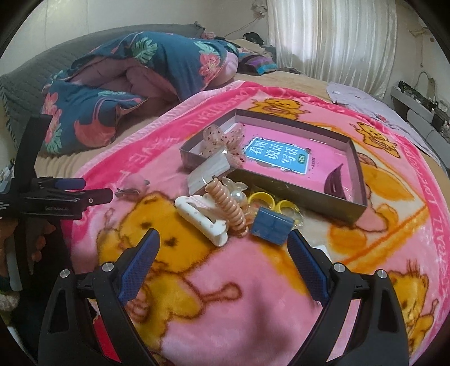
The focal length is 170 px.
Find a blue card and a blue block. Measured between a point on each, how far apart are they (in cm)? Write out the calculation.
Blue card: pixel (286, 156), depth ≈ 30.9 cm
Blue block: pixel (272, 226), depth ≈ 17.7 cm
Difference in the image plane ≈ 11.8 cm
Depth difference = 30.9 − 17.7 = 13.2 cm
Distance = √(difference in the image plane² + depth difference²) = √(11.8² + 13.2²) = 17.7 cm
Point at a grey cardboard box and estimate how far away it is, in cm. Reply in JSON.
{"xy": [328, 205], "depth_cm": 19.9}
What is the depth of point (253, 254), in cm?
17.6
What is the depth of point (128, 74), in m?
0.485
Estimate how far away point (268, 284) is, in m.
0.149
